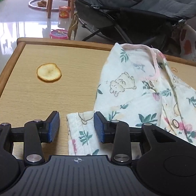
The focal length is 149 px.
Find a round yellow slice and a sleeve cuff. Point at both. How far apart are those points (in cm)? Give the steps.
Round yellow slice: pixel (49, 73), depth ≈ 23.4 cm
Sleeve cuff: pixel (80, 133), depth ≈ 15.6 cm
Offset across the image ≈ 8.5 cm
Depth offset = 23.4 − 15.6 = 7.8 cm
Straight-line distance = √(offset across the image² + depth offset²) = √(8.5² + 7.8²) = 11.5 cm
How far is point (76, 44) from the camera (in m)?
0.302
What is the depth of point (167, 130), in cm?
17.0
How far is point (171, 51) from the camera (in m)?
1.008
